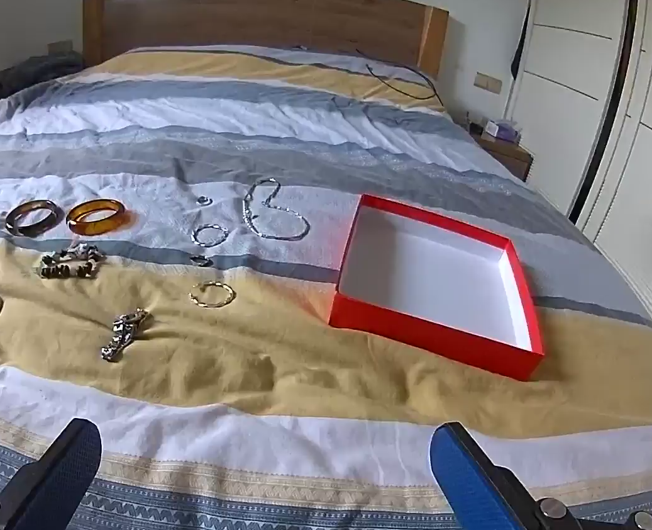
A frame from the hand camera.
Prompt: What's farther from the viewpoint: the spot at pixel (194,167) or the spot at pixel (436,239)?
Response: the spot at pixel (194,167)

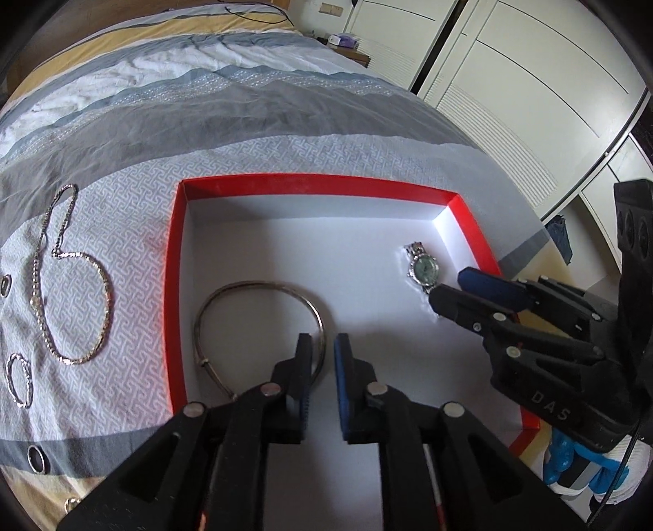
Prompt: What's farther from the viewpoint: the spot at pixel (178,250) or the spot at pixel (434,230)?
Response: the spot at pixel (434,230)

